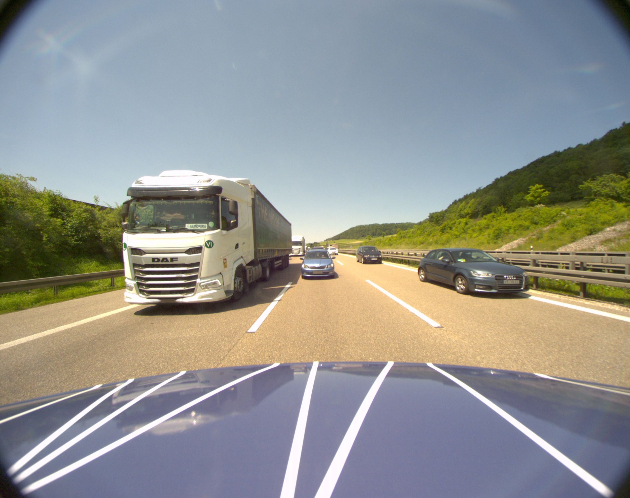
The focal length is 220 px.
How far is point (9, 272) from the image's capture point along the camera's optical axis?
28.4 ft

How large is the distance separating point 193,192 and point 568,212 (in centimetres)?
5395

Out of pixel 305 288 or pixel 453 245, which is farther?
pixel 453 245

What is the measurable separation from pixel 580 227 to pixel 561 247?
6.16 meters

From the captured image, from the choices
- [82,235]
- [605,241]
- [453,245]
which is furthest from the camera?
[453,245]

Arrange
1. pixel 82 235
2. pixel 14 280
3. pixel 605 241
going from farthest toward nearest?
pixel 605 241, pixel 82 235, pixel 14 280

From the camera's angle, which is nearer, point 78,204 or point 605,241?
point 78,204

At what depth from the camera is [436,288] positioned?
8.47 metres

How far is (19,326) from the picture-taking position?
5160 millimetres

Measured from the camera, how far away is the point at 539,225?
36.8 m

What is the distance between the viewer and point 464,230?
5352 cm

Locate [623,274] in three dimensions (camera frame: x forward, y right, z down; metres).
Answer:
(6.42, 8.92, 0.67)

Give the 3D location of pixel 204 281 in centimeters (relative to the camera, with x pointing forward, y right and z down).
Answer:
(520, -263, 71)

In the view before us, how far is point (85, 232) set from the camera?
12419 millimetres

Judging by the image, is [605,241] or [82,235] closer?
[82,235]

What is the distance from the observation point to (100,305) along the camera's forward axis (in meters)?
7.09

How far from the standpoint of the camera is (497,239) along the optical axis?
1580 inches

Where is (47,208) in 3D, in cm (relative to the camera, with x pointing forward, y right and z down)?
(1164, -1414, -225)

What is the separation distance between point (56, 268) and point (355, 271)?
15.8 meters

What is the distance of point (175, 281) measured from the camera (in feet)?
16.9

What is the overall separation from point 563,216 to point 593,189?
23.5 m

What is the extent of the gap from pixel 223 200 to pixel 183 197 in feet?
3.22

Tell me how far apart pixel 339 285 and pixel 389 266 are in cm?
939
